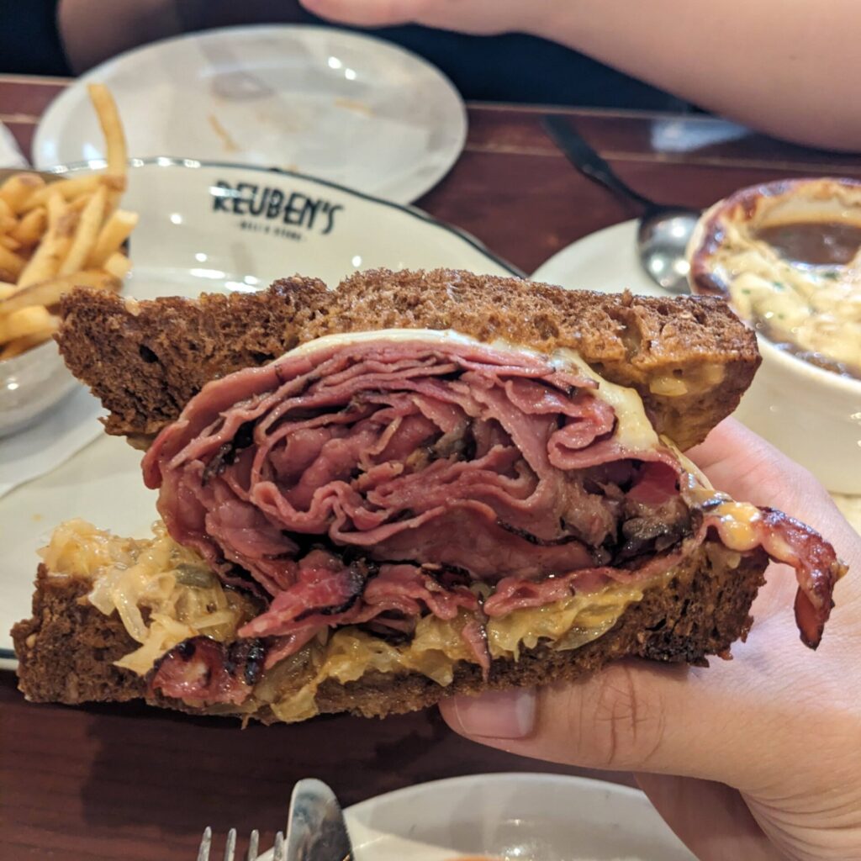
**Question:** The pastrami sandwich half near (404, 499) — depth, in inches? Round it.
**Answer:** about 8 inches

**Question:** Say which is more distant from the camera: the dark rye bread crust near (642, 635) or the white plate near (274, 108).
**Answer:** the white plate

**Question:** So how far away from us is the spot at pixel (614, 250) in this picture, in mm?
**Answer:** about 385 millimeters

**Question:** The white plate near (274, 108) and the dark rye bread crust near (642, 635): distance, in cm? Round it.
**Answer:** about 33 centimeters

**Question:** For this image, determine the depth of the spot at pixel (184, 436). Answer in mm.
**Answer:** about 207 millimeters

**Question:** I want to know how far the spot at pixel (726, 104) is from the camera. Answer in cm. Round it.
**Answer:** about 44 centimeters

